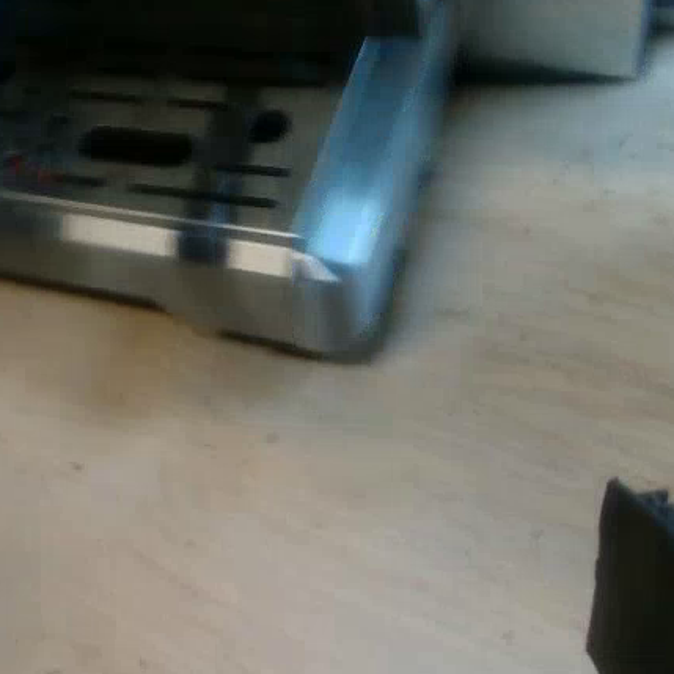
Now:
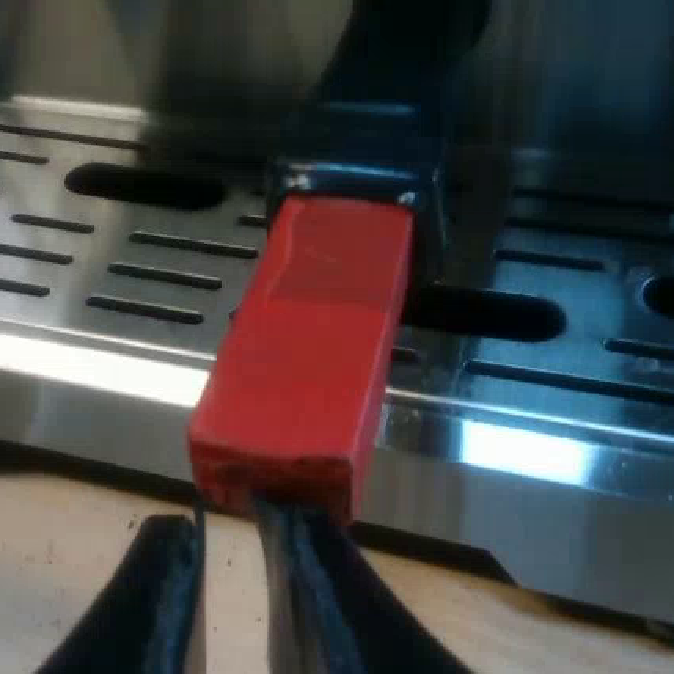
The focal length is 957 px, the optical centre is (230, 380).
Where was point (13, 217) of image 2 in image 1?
out of view
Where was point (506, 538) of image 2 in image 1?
[158, 295]
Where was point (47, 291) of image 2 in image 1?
out of view
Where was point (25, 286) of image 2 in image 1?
out of view
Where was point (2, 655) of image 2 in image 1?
out of view
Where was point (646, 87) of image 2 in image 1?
out of view
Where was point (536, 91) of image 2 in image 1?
out of view
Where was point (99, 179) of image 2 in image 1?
out of view
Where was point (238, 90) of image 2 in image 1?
out of view
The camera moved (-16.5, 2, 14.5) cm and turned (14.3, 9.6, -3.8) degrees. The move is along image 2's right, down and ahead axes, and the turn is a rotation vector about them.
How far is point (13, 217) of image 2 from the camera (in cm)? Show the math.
Same point in image 1: out of view, so can't triangulate
Depth ≈ 31.6 cm
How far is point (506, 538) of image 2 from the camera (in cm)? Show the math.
Same point in image 1: (158, 295)
Lens distortion: small
Corrected for the turn = (158, 295) rotated by (-14.3, -9.6, 3.8) degrees = (-11, 526)
Parallax in x = -11 - 506 = -517 px
Pixels from centre = -11 - 230 = -241 px
Depth = (focal length × move right - pixels from centre × move ahead) / parallax = (957 × (-16.5) - (-241) × 14.5) / (-517) = (-15790.5 - (-3494.5)) / (-517) = -12296 / (-517) = 23.8 cm
